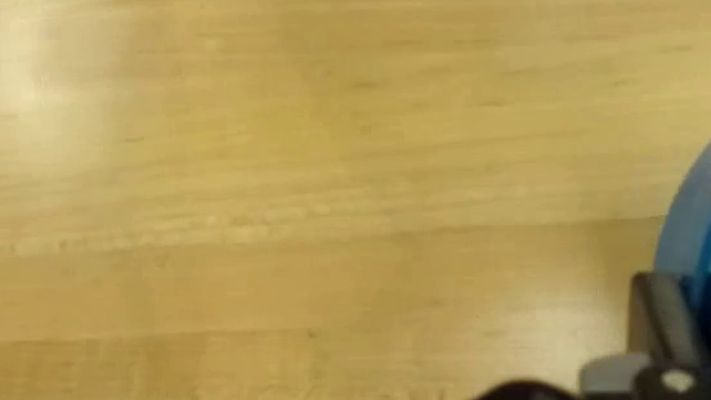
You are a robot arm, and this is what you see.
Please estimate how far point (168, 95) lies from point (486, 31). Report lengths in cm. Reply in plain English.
They're about 10.1 cm apart.
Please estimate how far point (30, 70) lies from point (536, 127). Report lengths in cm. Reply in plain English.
They're about 16.5 cm apart.
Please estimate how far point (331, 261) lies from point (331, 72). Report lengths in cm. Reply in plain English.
They're about 5.8 cm apart.
